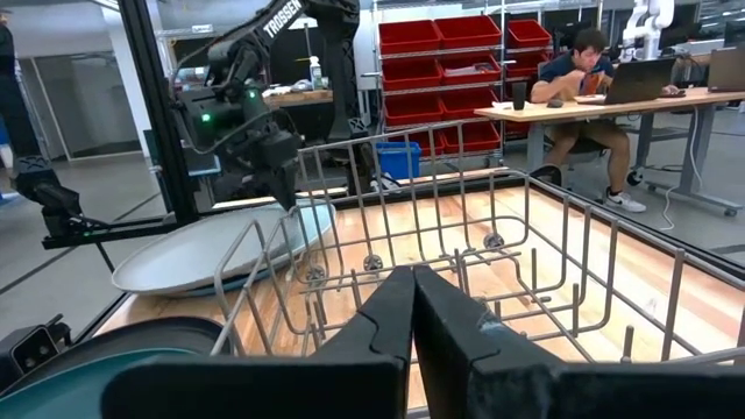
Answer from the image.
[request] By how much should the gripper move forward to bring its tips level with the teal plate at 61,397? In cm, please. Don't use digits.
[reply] Twelve centimetres
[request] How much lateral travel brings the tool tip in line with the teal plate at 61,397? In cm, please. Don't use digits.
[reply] Left by twenty-five centimetres
